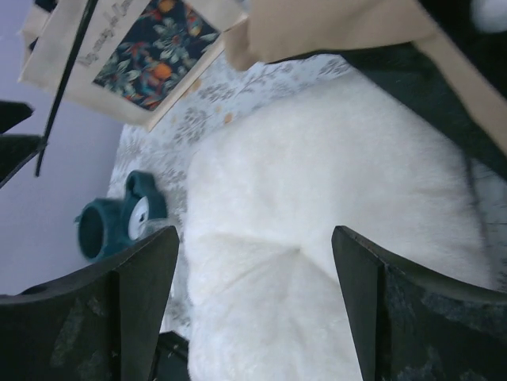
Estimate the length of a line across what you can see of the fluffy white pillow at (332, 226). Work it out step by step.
Actual span ≈ 30.9 cm
Endpoints: (185, 233), (478, 221)
Span in pixels = √((478 − 185)² + (233 − 221)²) = 293 px
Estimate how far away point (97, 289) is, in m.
0.08
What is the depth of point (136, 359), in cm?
10.1
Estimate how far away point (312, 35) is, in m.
0.21
